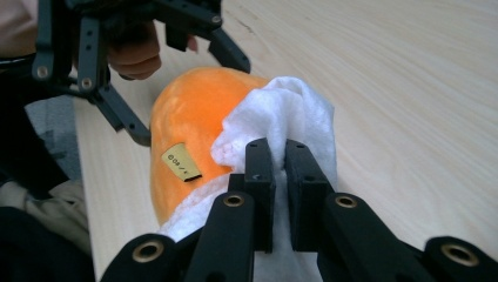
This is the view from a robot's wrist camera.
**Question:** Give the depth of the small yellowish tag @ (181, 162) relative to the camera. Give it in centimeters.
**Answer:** The small yellowish tag @ (181, 162) sits about 11.2 cm away.

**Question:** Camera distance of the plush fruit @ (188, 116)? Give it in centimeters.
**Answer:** I'd estimate 12.8 cm.

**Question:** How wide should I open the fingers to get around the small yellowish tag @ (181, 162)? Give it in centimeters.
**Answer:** It's about 1.0 cm across.

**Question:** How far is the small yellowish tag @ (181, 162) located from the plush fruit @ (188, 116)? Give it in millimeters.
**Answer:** Close to 27 mm.

